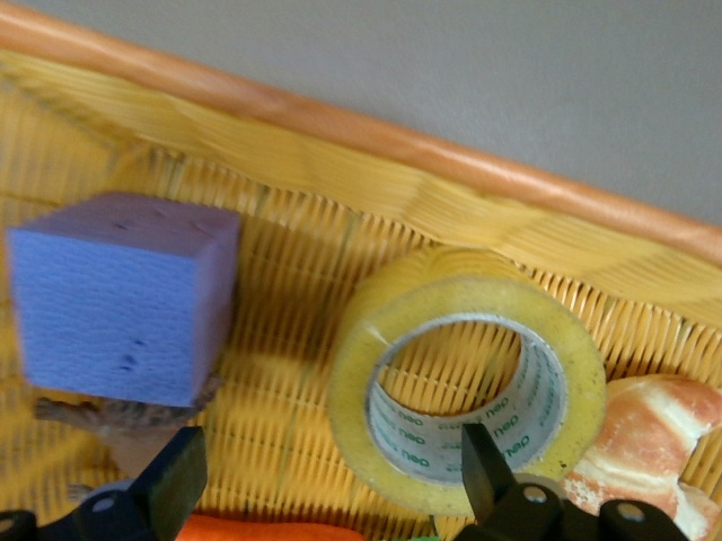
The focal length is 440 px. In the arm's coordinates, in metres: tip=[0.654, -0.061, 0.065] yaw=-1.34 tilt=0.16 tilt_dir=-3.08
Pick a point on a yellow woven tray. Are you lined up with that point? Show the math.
Yellow woven tray: at (340, 169)
Going straight down, the gripper lands at: (337, 414)
Error right in the image ≈ 0.004 m
Error up in the image ≈ 0.096 m
Image right, in the arm's axes = (cos(yaw), sin(yaw)) = (cos(-1.34), sin(-1.34)) = (0.229, -0.973)
Image up, in the arm's axes = (-sin(yaw), cos(yaw)) = (0.973, 0.229)
Move = error right * image right + error up * image up = 0.004 * (0.229, -0.973) + 0.096 * (0.973, 0.229) = (0.094, 0.018) m
Goal = tip + move = (0.654, -0.061) + (0.094, 0.018) = (0.748, -0.043) m
Length of the move = sqrt(0.094^2 + 0.018^2) = 0.096 m
Lined up (within 0.02 m)? 0.096 >= 0.02, so no
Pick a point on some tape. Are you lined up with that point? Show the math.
Tape: at (468, 383)
Going straight down, the gripper lands at: (337, 414)
Error right in the image ≈ 0.062 m
Error up in the image ≈ -0.011 m (measured parallel to the ground, though from here the point appears above the landing spot)
Image right, in the arm's axes = (cos(yaw), sin(yaw)) = (cos(-1.34), sin(-1.34)) = (0.229, -0.973)
Image up, in the arm's axes = (-sin(yaw), cos(yaw)) = (0.973, 0.229)
Move = error right * image right + error up * image up = 0.062 * (0.229, -0.973) + (-0.011) * (0.973, 0.229) = (0.003, -0.063) m
Goal = tip + move = (0.654, -0.061) + (0.003, -0.063) = (0.657, -0.124) m
Length of the move = sqrt(0.003^2 + (-0.063)^2) = 0.063 m
Lined up (within 0.02 m)? 0.063 >= 0.02, so no
